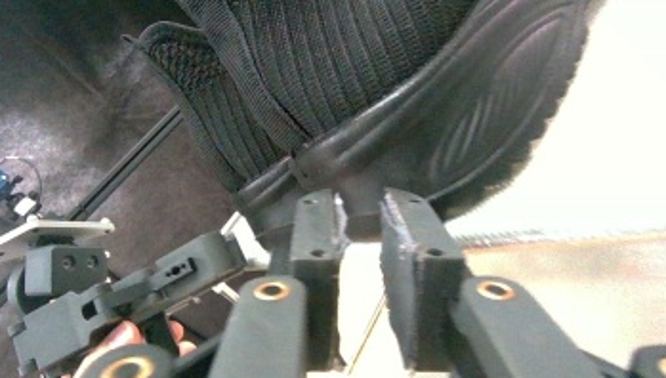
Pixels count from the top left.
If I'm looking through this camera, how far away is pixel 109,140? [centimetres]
About 117.5cm.

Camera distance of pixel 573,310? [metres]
About 0.291m.

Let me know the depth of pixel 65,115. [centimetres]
About 112.3cm.

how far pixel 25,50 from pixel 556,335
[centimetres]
About 139.2cm.

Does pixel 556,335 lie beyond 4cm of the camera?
Yes.

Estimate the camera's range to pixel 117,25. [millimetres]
About 1226mm.

